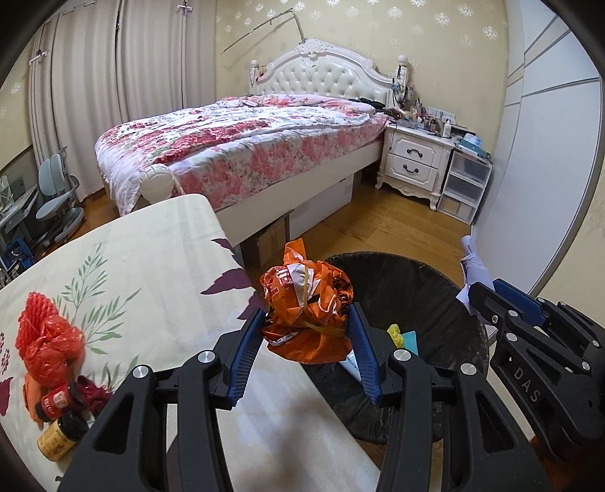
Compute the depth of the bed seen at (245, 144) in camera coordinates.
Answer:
~67.5 centimeters
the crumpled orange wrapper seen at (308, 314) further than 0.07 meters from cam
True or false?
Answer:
true
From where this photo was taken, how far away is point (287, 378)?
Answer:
~14.5 centimeters
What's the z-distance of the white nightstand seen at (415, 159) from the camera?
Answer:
~145.0 centimeters
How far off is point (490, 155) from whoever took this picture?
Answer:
~119.4 centimeters
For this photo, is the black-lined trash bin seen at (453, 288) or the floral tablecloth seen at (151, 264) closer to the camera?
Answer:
the floral tablecloth
